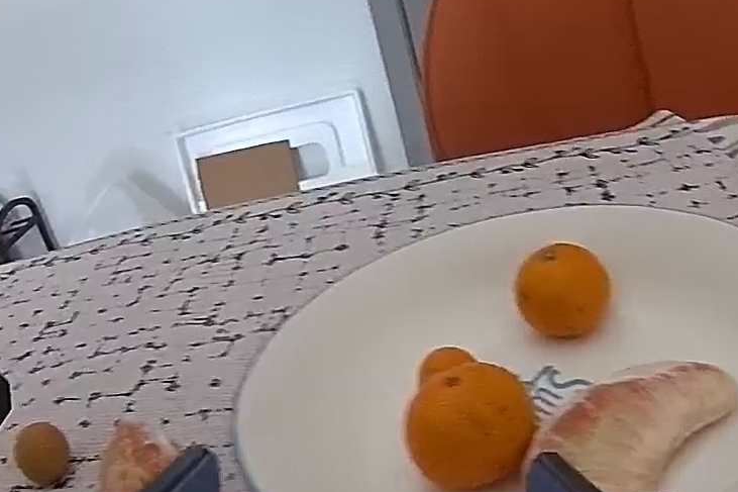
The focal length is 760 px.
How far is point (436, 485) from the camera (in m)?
0.23
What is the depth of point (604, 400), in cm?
22.7
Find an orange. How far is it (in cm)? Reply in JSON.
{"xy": [467, 425], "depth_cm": 22.1}
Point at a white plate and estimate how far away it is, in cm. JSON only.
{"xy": [703, 288], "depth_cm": 27.1}
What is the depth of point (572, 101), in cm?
72.0
